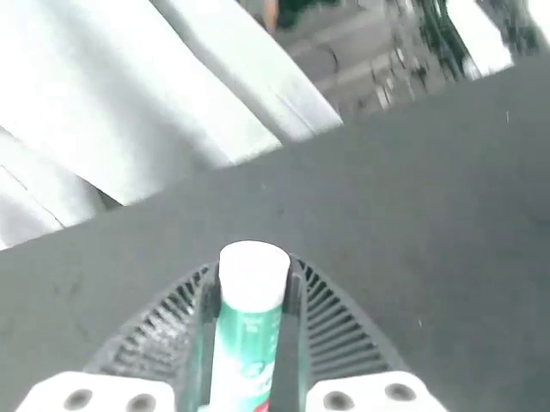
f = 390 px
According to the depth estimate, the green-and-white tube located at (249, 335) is 12.6 centimetres from the camera.
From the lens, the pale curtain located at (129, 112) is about 49.9 centimetres away.
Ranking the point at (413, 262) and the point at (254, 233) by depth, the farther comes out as the point at (254, 233).
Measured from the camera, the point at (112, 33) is 41.8 centimetres away.
